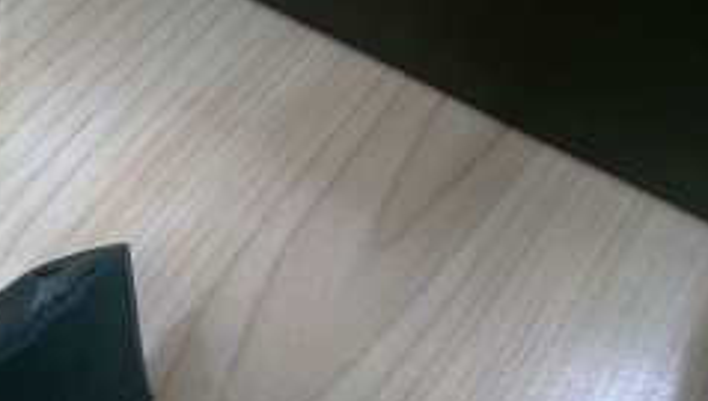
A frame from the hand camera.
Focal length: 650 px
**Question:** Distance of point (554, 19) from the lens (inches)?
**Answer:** 3.5 inches

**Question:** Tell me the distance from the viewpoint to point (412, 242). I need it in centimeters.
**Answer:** 10.5 centimeters

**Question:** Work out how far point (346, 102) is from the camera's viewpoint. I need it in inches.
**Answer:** 4.7 inches

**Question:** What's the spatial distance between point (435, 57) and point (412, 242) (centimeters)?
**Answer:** 3.2 centimeters

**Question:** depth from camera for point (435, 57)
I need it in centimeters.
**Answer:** 11.2 centimeters

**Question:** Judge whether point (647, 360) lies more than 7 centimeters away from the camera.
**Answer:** yep

